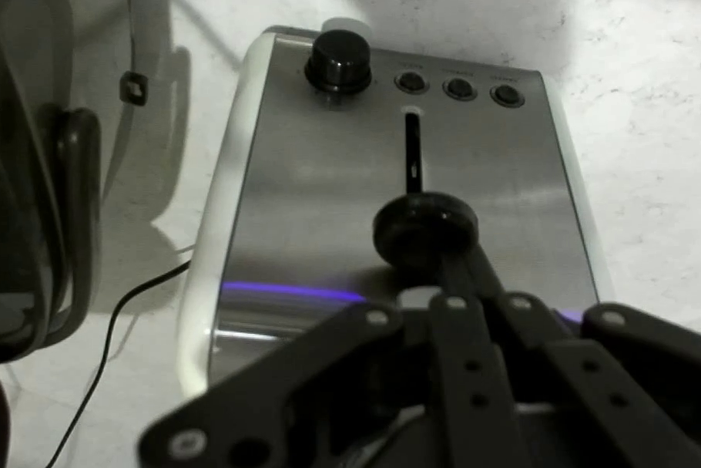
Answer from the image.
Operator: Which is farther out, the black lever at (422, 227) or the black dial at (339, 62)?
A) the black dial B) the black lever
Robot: A
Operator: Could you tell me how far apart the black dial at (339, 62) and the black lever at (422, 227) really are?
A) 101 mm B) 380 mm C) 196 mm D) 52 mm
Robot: A
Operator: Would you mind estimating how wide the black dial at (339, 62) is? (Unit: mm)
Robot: 27 mm
